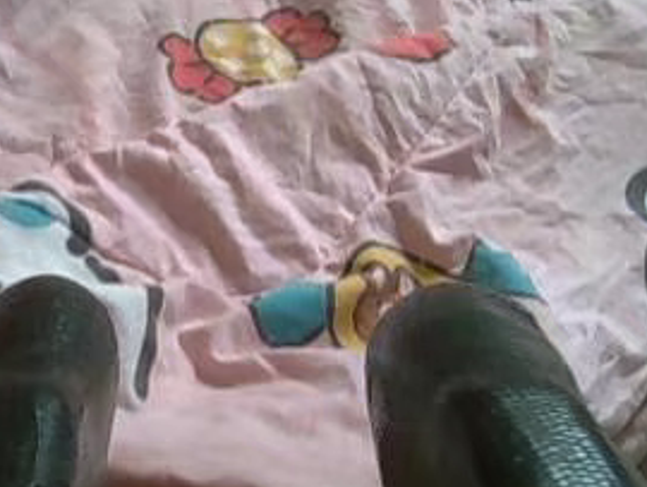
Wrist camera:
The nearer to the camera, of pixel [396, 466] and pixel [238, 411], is pixel [396, 466].
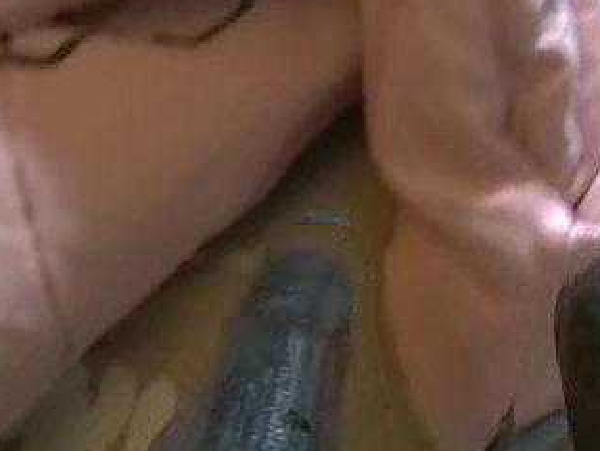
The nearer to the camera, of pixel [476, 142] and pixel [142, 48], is pixel [476, 142].
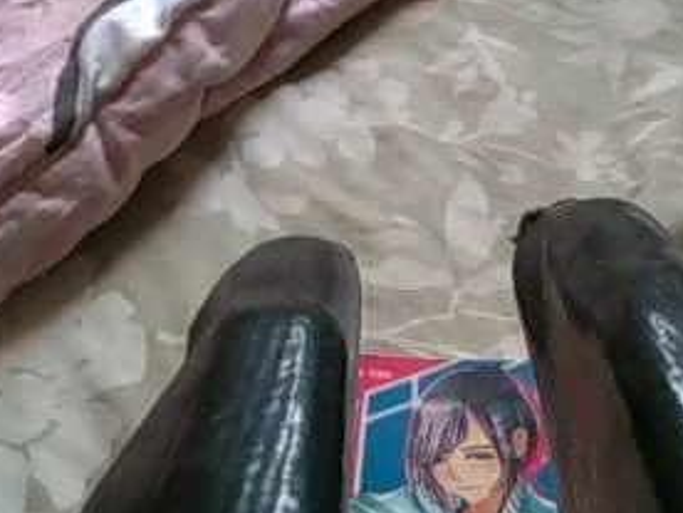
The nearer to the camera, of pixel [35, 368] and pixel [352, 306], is pixel [352, 306].
